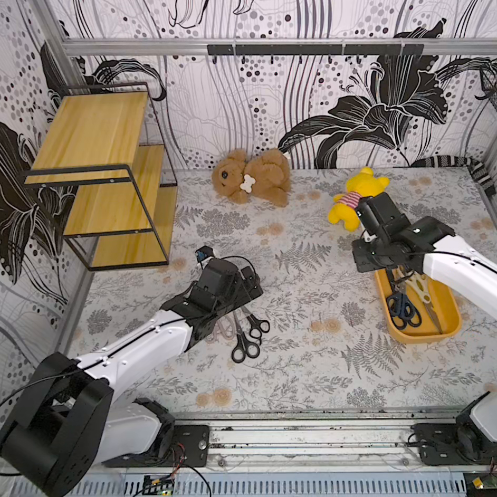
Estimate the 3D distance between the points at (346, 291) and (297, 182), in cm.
39.5
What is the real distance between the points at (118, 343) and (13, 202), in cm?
47.7
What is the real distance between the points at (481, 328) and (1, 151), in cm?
110.6
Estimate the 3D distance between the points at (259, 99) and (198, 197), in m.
0.346
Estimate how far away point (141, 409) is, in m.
0.647
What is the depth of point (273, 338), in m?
0.894
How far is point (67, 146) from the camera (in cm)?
80.8
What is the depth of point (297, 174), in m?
1.238
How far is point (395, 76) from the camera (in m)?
1.037
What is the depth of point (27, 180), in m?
0.746
